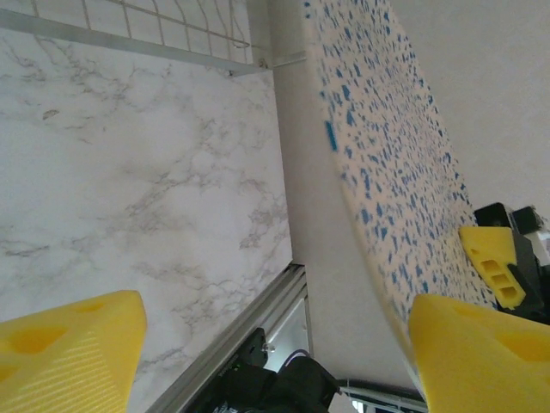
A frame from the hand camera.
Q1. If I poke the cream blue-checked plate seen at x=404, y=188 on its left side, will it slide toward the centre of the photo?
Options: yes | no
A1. no

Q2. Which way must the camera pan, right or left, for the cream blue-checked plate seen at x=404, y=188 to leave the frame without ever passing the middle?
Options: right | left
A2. left

